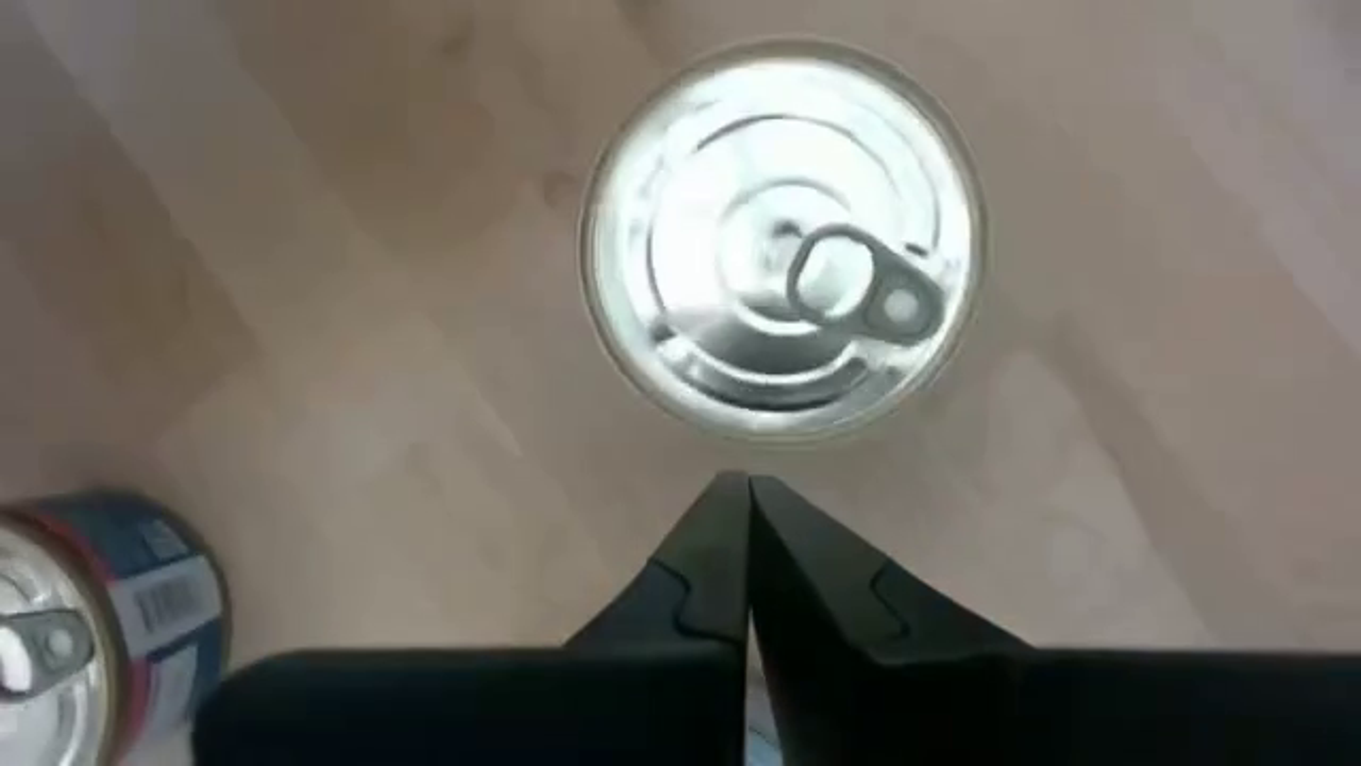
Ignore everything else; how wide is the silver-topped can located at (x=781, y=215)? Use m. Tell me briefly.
In reality, the silver-topped can located at (x=781, y=215) is 0.109 m wide.
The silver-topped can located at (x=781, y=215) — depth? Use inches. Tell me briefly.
The silver-topped can located at (x=781, y=215) is at a depth of 7.2 in.
